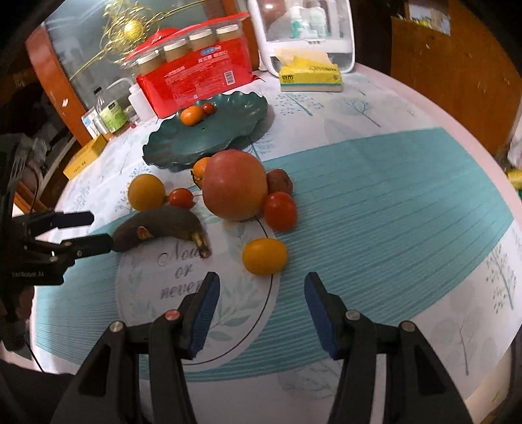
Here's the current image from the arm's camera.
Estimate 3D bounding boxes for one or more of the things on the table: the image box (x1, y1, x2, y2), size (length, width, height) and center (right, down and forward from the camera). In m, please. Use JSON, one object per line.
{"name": "yellow orange fruit", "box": [242, 238, 288, 276], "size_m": [0.035, 0.026, 0.028], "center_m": [0.005, 0.041, 0.166]}
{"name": "red apple", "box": [202, 150, 268, 221], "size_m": [0.055, 0.053, 0.062], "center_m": [-0.021, -0.017, 0.191]}

